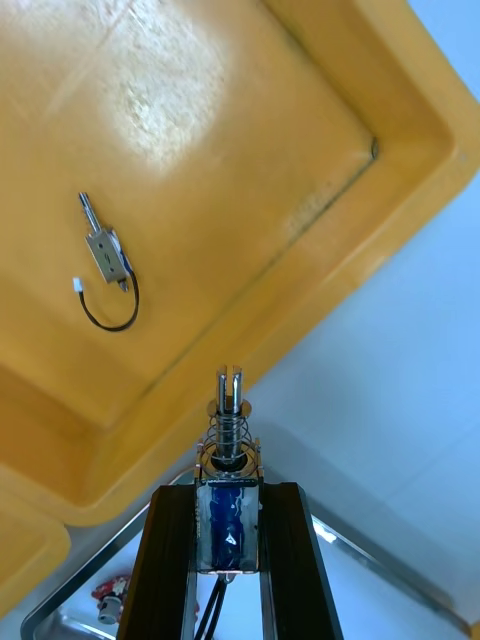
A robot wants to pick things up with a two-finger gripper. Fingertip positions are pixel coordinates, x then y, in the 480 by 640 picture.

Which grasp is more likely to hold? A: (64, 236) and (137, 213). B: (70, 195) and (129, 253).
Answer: A

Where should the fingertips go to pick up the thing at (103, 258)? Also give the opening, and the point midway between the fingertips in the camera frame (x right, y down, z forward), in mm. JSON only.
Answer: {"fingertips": [[79, 254], [137, 232]], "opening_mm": 38, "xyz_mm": [-74, -40, 238]}

